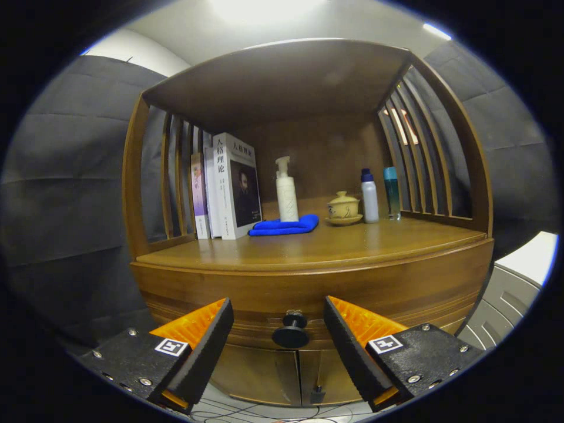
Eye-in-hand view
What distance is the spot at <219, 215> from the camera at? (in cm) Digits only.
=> 41
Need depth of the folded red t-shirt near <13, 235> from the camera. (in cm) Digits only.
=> no folded red t-shirt visible
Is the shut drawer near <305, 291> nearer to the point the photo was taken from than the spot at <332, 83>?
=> yes
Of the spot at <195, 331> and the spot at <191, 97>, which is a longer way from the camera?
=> spot at <191, 97>
